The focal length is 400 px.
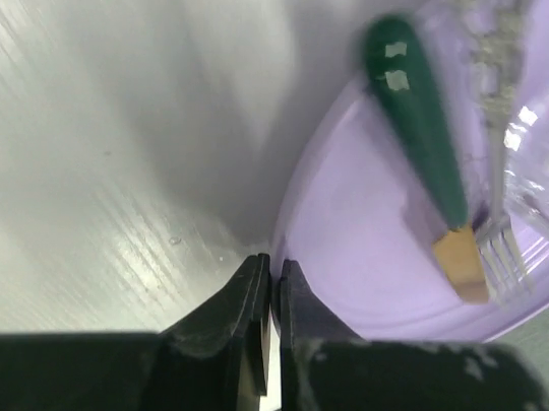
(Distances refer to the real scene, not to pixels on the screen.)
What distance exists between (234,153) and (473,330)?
203 millimetres

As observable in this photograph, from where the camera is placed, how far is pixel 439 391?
0.098 ft

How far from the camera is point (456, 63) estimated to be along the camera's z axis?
0.440 feet

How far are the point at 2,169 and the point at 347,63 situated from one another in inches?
3.98

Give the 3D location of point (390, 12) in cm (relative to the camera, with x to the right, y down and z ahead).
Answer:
(3.4, -5.6, 11.6)

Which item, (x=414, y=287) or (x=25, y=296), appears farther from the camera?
(x=414, y=287)

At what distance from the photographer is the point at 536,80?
0.490ft

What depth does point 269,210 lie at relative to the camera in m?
0.145

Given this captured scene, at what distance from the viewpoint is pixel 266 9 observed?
0.105 metres

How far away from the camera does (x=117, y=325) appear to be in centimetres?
15.6

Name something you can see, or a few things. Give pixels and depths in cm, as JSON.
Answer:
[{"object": "green-handled utensil", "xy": [417, 125], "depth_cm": 13.0}, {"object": "metal fork", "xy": [503, 247], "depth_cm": 20.6}, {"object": "plate", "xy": [366, 236], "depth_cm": 17.1}]

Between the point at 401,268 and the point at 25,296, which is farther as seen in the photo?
the point at 401,268

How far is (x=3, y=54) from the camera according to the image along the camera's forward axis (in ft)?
0.307

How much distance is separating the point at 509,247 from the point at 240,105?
0.172 metres

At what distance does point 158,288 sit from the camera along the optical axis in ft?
0.496

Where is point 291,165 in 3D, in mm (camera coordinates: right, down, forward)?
(5, -13, 137)

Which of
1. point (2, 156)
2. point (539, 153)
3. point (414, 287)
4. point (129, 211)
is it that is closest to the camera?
point (2, 156)
